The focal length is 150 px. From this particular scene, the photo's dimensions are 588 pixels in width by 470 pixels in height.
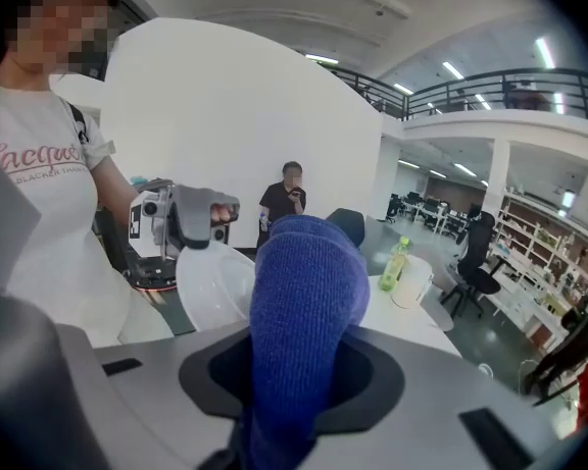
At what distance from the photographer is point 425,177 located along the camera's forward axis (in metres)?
5.532

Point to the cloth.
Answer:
(304, 310)

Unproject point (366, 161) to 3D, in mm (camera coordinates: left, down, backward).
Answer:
(-964, -982, -1844)

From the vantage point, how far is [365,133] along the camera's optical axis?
169.9 cm

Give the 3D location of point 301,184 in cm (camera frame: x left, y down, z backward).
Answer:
(-9.2, -61.4, -180.6)

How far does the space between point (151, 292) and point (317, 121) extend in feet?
7.106

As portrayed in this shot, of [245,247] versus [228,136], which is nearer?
[228,136]

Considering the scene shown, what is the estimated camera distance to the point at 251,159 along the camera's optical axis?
5.231 ft

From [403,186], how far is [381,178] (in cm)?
192.1

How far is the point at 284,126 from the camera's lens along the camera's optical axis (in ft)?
5.038

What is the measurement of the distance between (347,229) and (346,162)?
3.120 ft

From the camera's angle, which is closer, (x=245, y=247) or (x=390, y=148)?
(x=245, y=247)

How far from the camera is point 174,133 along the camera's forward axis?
1.274 meters

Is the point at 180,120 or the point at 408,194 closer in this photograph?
the point at 180,120

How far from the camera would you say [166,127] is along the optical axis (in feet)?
4.025

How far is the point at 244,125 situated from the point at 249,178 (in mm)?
591

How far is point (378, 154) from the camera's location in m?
1.824

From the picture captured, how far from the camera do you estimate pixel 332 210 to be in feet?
6.638
